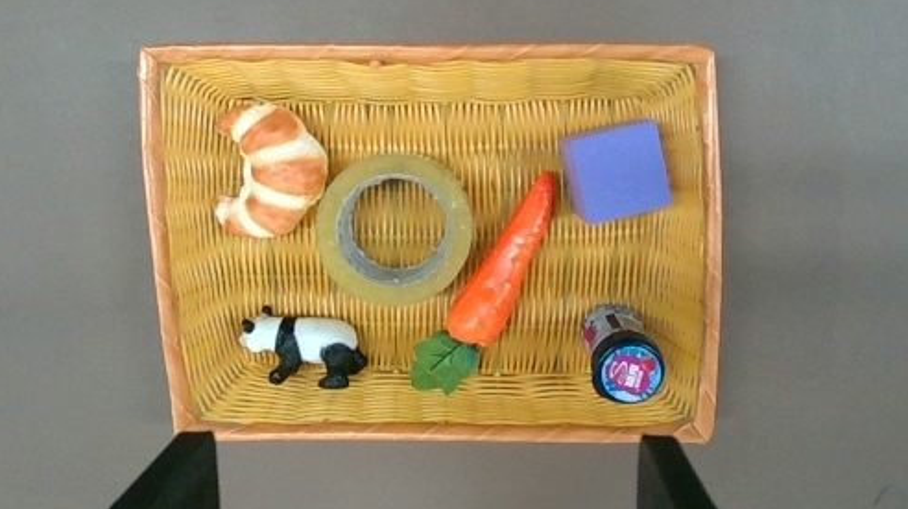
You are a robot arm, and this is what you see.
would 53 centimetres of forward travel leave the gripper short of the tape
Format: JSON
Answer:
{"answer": false}
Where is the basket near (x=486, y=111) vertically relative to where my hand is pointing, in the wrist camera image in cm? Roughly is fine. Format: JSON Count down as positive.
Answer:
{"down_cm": -10}
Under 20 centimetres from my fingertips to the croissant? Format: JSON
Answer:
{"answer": false}
